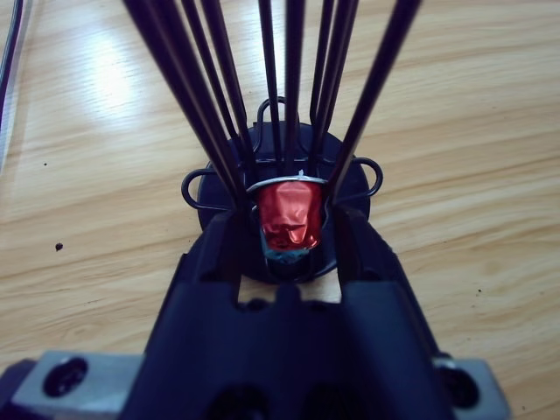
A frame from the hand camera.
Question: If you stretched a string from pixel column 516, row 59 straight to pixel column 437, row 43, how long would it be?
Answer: ~0.065 meters

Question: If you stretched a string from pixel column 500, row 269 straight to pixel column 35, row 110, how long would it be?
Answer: ~0.344 meters

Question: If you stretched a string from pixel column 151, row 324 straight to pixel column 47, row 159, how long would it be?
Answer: ~0.140 meters

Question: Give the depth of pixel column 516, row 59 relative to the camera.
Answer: ~0.201 meters

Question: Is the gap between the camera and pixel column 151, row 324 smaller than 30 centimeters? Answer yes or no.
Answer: yes

